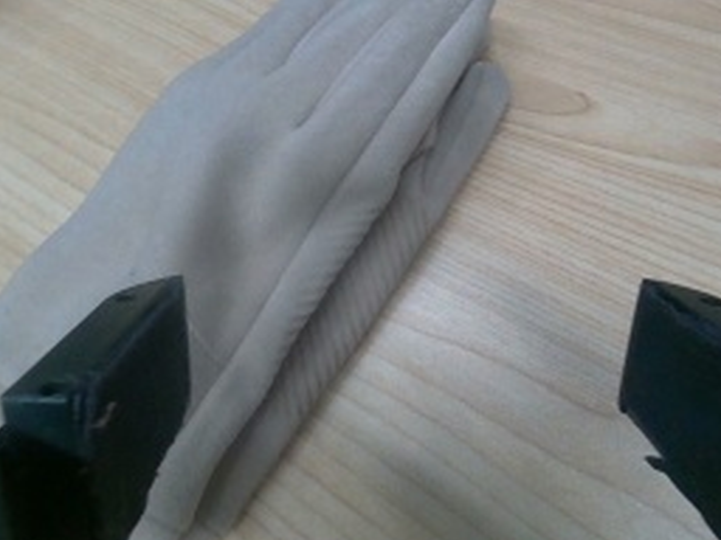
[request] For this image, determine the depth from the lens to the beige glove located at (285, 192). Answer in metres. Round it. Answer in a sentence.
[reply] The beige glove located at (285, 192) sits 0.16 metres from the camera.
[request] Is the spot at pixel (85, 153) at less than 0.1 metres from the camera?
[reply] no
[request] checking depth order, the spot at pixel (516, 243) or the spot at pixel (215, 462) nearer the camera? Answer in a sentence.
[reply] Between the spot at pixel (516, 243) and the spot at pixel (215, 462), the lens is nearest to the spot at pixel (215, 462).
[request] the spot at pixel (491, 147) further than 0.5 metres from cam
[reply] no
